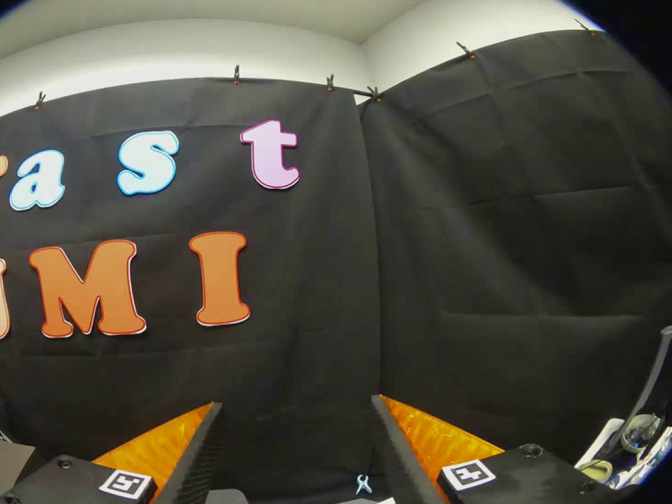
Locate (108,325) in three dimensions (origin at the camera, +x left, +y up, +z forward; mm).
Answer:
(688, -242, 708)

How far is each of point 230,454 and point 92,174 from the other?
124.0 centimetres

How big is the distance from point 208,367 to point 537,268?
1.031 meters

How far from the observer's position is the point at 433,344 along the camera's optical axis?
35.71 inches

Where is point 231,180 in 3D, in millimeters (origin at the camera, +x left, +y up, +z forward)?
(324, 268, 904)

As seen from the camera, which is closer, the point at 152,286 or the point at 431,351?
the point at 152,286

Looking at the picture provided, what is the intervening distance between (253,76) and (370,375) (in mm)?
1408

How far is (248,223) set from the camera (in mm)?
919

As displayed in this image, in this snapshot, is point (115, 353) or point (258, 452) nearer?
point (115, 353)

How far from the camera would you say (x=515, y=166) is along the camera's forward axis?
0.704 metres

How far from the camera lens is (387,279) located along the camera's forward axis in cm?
104.7

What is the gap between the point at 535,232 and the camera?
0.684 meters

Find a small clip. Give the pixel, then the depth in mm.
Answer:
(362, 485), 1038 mm

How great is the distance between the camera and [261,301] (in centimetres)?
92.1

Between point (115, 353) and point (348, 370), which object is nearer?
point (115, 353)

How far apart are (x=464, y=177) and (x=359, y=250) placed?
459 millimetres

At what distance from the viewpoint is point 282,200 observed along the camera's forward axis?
975 mm

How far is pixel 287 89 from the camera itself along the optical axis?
1013 mm
